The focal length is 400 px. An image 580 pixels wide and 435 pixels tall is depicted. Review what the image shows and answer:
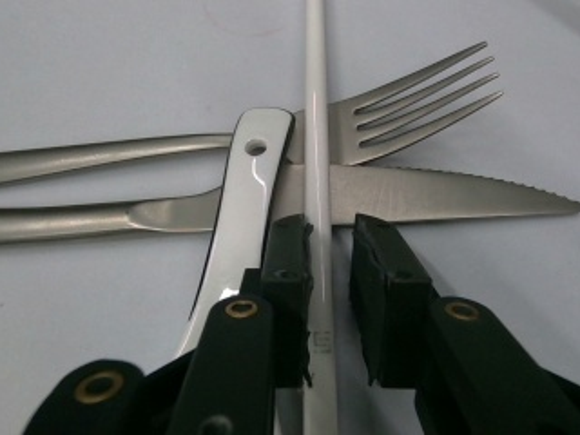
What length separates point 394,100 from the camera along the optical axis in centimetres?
12.7

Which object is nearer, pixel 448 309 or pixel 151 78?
pixel 448 309

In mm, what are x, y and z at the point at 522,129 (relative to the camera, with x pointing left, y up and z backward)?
(-72, 27, -121)

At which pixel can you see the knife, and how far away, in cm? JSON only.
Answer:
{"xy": [414, 194], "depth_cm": 11.5}

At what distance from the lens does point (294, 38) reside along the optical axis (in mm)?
138

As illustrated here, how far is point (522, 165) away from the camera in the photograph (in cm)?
11.7

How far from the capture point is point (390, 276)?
6.9 cm

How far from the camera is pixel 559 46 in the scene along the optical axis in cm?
13.1

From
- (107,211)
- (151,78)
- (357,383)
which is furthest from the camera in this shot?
(151,78)

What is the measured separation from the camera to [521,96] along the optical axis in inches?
4.93

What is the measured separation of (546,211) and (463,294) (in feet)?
0.116

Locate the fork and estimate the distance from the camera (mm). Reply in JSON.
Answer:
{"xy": [174, 147], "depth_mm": 125}

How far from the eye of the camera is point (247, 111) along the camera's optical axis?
0.125 m

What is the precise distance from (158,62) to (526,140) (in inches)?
4.89

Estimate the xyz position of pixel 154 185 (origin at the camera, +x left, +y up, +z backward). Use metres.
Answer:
(0.042, 0.010, -0.122)

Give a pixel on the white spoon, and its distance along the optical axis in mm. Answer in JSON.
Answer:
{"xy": [245, 207], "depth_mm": 108}

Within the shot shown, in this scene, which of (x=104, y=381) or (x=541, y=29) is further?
(x=541, y=29)

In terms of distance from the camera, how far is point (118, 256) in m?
0.114

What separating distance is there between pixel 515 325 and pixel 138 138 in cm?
12.3

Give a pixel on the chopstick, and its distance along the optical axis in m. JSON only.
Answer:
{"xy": [318, 182], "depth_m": 0.111}

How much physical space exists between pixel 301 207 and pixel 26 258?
84 millimetres
